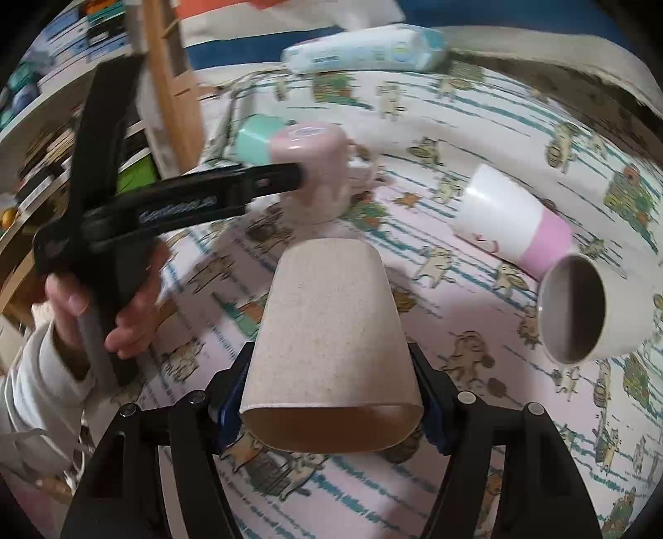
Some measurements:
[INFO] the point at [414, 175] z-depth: 301 mm
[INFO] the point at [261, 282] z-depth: 214 mm
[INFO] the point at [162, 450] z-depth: 117 mm
